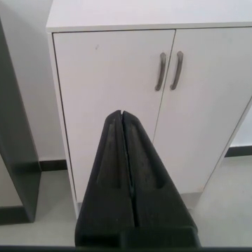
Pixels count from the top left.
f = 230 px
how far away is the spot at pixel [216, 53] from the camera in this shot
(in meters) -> The depth is 0.535 m.
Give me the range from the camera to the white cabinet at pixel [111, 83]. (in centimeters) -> 53.4 cm or so.
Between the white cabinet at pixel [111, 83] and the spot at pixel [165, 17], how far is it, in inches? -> Around 7.0 in, point to point.
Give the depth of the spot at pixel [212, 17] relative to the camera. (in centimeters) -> Depth: 50.8 cm.
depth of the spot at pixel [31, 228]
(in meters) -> About 0.879 m.
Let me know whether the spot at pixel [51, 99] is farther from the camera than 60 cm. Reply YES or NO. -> YES
